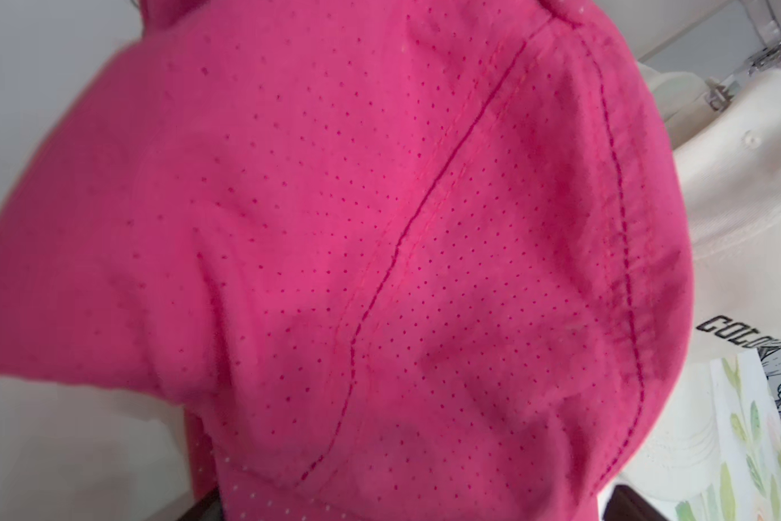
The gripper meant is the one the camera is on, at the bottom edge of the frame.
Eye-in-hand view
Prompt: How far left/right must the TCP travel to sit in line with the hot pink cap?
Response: With respect to the gripper tips, the lateral displacement of the hot pink cap is 1.8cm to the left.

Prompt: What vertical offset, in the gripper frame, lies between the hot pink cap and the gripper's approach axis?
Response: To bring the jaws onto the hot pink cap vertically in the wrist view, the gripper should travel 6.3cm up.

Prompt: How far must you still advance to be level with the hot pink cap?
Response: In the pointing direction, the distance still to close between the jaws and the hot pink cap is 1.5cm.

